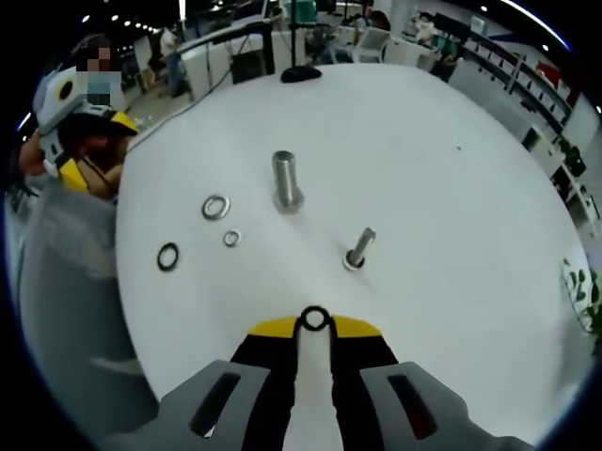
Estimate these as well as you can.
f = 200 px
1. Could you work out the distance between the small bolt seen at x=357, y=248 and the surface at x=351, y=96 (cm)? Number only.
37.0
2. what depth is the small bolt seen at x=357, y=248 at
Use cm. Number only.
15.0
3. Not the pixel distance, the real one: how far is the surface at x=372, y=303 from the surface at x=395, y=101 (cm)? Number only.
43.8
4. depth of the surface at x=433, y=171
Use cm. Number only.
24.7
